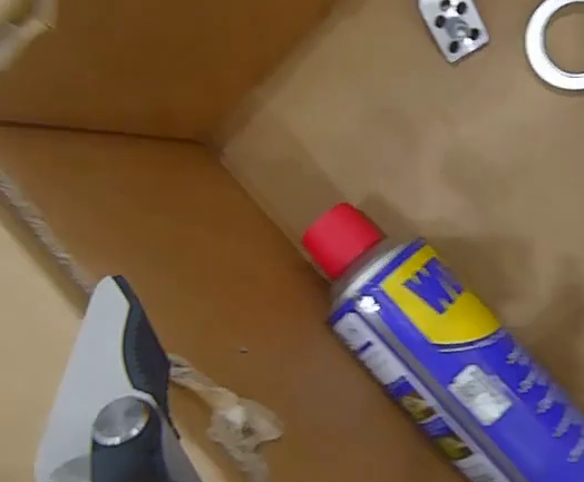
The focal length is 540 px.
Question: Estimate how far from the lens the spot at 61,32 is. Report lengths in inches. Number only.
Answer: 8

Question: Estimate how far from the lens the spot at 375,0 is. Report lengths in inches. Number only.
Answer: 11

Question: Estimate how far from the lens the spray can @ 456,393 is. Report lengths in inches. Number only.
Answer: 9

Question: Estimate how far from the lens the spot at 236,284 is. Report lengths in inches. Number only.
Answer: 10

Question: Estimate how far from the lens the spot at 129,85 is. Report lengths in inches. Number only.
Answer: 10

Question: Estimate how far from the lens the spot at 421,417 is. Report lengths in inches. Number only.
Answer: 9

